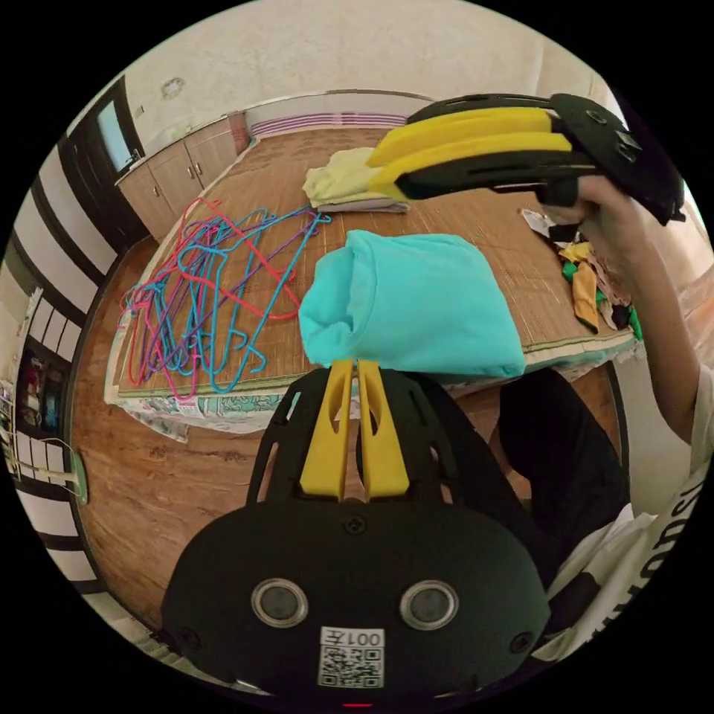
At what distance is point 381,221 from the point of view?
43.4 centimetres

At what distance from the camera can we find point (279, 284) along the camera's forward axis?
329 millimetres

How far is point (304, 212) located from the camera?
0.432 meters

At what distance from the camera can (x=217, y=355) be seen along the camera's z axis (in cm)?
29.7

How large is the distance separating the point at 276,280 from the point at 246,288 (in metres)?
0.061

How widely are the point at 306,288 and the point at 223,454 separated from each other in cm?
85.8

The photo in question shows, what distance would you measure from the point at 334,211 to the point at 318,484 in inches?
21.56

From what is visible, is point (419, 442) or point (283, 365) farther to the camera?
point (283, 365)

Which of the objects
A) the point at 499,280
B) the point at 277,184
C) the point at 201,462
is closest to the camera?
the point at 499,280

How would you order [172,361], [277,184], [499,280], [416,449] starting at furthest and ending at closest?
[277,184]
[499,280]
[172,361]
[416,449]

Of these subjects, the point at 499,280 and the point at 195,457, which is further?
the point at 195,457

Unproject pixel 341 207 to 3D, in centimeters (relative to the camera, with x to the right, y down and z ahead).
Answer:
(-5.0, -37.0, 42.2)

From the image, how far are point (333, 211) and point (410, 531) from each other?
1.857 ft

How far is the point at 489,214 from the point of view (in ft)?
1.638

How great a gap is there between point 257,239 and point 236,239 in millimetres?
66

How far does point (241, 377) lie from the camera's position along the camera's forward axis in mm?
288

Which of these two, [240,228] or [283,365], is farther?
[240,228]

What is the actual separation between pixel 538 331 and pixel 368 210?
18.63 inches

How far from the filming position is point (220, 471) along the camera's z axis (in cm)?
73.8

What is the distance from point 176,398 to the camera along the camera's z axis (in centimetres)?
26.6

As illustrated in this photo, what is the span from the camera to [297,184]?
53.7 cm

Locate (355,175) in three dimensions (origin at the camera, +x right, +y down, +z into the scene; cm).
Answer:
(-1.4, -43.8, 37.8)

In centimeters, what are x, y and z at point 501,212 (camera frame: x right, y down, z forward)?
(48.9, -52.3, 52.3)
